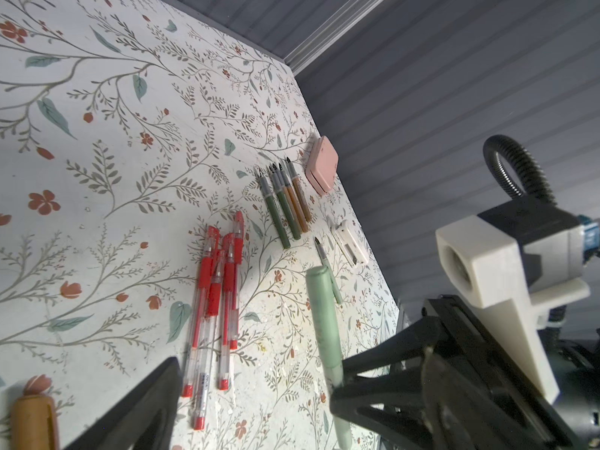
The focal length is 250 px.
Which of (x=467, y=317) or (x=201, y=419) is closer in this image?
(x=467, y=317)

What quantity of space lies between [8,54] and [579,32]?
0.837 m

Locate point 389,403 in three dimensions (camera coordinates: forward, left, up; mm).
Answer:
(133, -47, -88)

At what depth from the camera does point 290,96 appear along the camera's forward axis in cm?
60.5

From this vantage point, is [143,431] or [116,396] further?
[116,396]

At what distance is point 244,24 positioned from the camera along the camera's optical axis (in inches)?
20.69

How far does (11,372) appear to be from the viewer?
0.456 ft

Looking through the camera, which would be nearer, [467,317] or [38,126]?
[467,317]

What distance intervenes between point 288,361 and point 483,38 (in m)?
0.708

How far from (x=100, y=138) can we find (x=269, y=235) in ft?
0.695

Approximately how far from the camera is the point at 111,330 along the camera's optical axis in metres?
0.181

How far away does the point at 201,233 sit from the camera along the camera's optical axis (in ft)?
0.892

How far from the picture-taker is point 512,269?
0.302ft

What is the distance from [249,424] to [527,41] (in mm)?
786

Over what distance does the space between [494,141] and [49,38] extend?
1.114ft

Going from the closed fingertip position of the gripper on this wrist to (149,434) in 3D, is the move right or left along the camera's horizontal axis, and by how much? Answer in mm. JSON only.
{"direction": "left", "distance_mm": 48}

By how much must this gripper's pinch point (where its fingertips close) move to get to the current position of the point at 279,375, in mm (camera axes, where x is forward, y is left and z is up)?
(197, 24, -113)

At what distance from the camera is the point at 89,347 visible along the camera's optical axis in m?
0.168

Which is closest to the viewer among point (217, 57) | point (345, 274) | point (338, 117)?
point (217, 57)

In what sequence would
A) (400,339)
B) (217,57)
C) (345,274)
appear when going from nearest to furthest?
(400,339)
(217,57)
(345,274)

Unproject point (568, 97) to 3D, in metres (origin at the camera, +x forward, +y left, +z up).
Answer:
(0.510, -0.545, 0.242)

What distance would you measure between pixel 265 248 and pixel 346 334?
0.222 metres

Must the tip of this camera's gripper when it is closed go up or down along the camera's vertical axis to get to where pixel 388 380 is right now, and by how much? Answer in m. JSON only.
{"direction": "down", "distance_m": 0.027}

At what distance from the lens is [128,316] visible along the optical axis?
7.57 inches

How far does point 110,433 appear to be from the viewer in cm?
6.2

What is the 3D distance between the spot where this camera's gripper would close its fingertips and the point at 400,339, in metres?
0.085

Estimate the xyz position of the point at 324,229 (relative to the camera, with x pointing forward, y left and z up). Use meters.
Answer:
(0.510, -0.050, -0.009)
